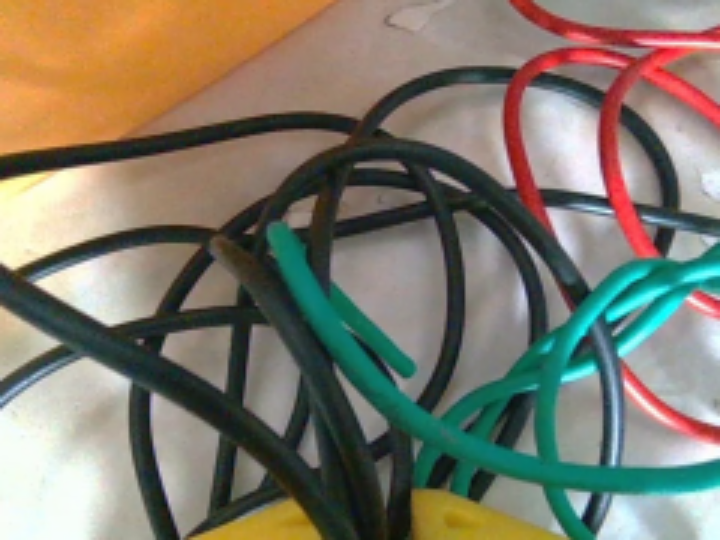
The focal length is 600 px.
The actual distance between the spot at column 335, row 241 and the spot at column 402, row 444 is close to 4 cm.
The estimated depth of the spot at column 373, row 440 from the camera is 10 cm.
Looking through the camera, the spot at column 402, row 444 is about 9 cm away.
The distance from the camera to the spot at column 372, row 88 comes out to 13 cm.
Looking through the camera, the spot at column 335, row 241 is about 12 cm away.
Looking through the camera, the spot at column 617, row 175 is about 10 cm away.
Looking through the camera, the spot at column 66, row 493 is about 10 cm away.
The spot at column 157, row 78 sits 12 cm from the camera.
